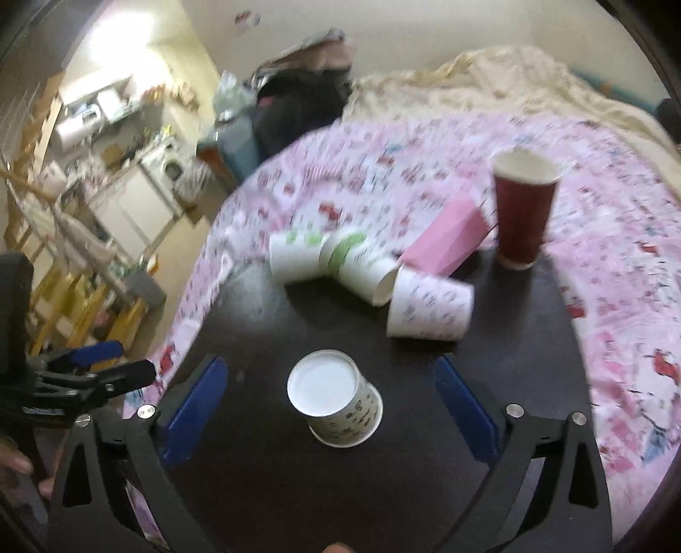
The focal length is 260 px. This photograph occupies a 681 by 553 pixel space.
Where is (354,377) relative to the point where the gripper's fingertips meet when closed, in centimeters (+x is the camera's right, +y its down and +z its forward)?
(1.6, 2.9, 4.3)

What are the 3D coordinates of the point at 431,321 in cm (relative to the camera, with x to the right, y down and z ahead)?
(8.9, 3.4, 21.6)

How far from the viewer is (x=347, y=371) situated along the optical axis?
0.177 metres

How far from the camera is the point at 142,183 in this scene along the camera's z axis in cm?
199.7

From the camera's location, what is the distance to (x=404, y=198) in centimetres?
44.6

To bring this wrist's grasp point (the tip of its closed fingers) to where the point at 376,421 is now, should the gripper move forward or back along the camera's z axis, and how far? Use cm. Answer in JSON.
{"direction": "forward", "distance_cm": 7.5}

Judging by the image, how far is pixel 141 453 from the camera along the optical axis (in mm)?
45

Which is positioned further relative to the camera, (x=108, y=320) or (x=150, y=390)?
(x=108, y=320)

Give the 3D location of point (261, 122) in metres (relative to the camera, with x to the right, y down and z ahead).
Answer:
(-0.198, -0.462, 0.637)

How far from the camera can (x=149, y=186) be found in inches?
81.99

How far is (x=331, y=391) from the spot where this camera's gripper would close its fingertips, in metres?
0.056

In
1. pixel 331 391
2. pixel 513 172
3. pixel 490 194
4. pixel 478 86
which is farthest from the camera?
pixel 478 86

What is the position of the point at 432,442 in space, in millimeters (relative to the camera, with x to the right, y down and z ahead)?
(86, 134, 179)

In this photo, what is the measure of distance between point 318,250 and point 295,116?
84.8 cm

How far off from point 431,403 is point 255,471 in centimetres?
18.1

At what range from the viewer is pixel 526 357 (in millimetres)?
197

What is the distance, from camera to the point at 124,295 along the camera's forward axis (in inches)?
48.43

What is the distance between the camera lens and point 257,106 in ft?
2.284

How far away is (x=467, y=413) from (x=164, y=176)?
119.65 inches

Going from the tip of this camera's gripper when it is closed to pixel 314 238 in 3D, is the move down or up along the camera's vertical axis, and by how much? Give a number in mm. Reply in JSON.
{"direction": "up", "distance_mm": 92}

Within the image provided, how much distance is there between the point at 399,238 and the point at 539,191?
0.727ft

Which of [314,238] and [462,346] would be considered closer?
[462,346]

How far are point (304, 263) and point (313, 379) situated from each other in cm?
17.2

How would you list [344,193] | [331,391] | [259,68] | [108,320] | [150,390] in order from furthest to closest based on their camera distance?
[108,320], [259,68], [344,193], [150,390], [331,391]

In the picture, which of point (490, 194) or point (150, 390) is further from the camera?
point (490, 194)

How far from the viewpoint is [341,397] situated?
165 mm

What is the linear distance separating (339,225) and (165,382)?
1.203ft
